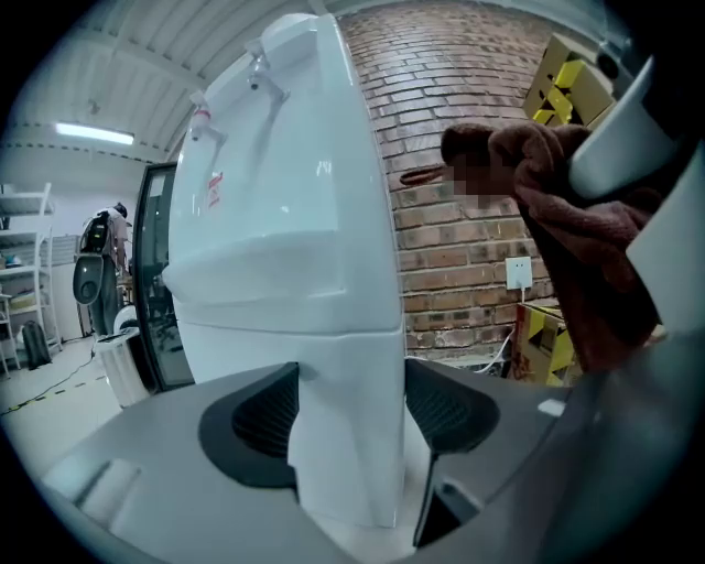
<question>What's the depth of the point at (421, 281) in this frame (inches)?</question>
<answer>17.8in</answer>
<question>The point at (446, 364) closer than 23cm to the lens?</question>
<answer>No</answer>
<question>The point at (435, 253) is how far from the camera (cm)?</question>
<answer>43.2cm</answer>
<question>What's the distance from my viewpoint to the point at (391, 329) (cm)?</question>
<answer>7.8cm</answer>
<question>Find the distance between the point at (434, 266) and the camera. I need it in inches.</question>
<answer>17.1in</answer>
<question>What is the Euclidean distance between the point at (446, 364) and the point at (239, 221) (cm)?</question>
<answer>58.4cm</answer>
